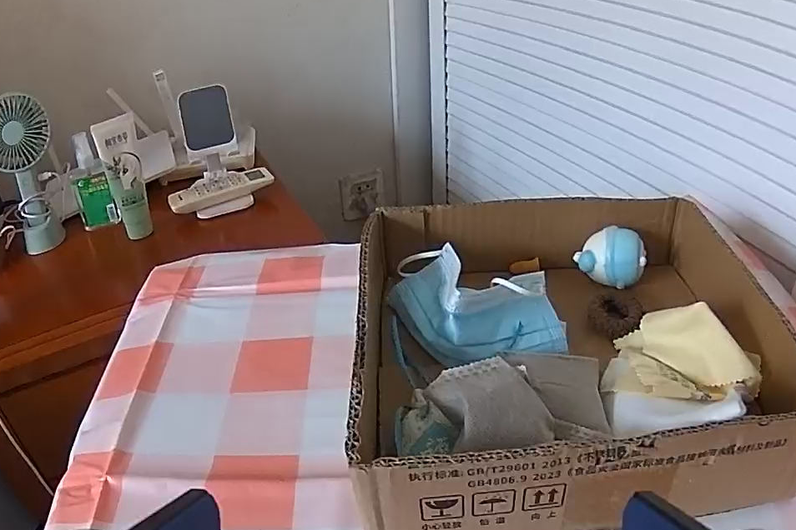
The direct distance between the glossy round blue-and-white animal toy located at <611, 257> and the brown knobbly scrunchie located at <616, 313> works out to 4.3 centimetres.
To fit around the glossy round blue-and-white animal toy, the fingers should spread 4.8 centimetres.
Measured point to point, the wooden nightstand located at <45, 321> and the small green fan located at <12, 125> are 27.1 centimetres apart.
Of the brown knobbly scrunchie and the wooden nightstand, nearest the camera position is the brown knobbly scrunchie.
